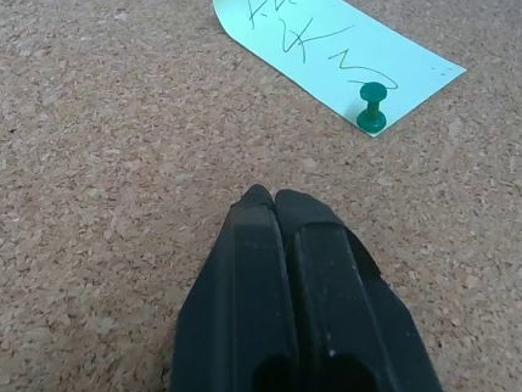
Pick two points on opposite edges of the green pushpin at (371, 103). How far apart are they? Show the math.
Real span ~ 1.4 cm
Opposite edges: (371, 82), (371, 133)
Span in the image = 133 - 82 = 51 px
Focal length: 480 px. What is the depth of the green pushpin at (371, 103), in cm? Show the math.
Distance from the camera = focal length * real span / span in the image = 480 * 1.4 / 51 = 13.2 cm
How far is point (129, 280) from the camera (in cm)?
9.6
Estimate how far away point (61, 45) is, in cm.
14.7
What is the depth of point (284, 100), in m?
0.138
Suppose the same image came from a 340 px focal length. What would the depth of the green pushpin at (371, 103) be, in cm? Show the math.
Distance from the camera = focal length * real span / span in the image = 340 * 1.4 / 51 = 9.3 cm
